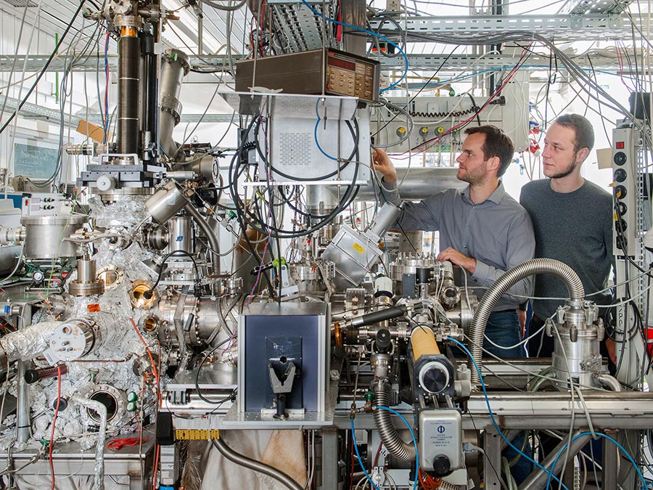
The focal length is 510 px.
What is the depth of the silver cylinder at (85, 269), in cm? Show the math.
Edge pixels: (86, 259), (86, 283)
Actual size ~ 7.9 cm
Size in pixels = 283 - 259 = 24 px
Depth = focal length * actual size / size in pixels = 510 * 7.9 / 24 = 167.9 cm
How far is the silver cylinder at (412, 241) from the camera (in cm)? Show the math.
Edge pixels: (412, 231), (412, 254)
Actual size ~ 17.6 cm
Size in pixels = 254 - 231 = 23 px
Depth = focal length * actual size / size in pixels = 510 * 17.6 / 23 = 390.3 cm
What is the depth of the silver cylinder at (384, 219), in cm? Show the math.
Edge pixels: (394, 205), (373, 234)
Actual size ~ 16.8 cm
Size in pixels = sqrt((394 - 373)**2 + (234 - 205)**2) = 36 px
Depth = focal length * actual size / size in pixels = 510 * 16.8 / 36 = 238.0 cm
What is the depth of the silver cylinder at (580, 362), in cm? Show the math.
Edge pixels: (572, 327), (572, 389)
Actual size ~ 20.0 cm
Size in pixels = 389 - 327 = 62 px
Depth = focal length * actual size / size in pixels = 510 * 20.0 / 62 = 164.5 cm
